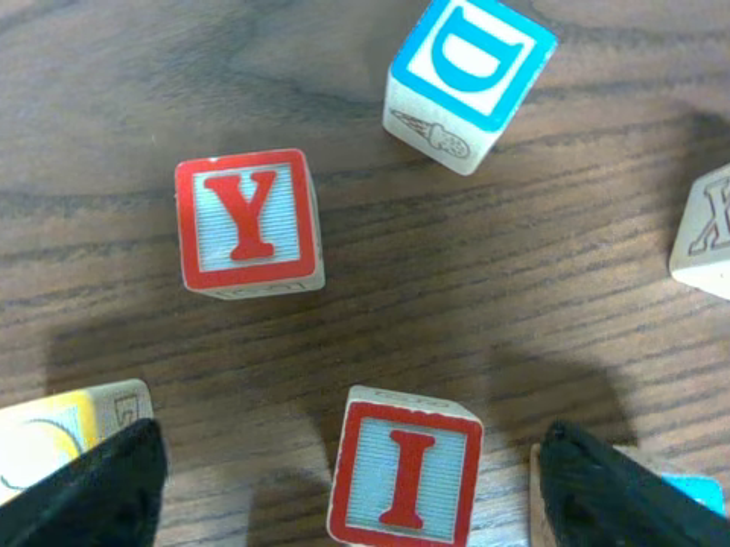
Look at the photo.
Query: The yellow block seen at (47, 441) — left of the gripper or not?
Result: yes
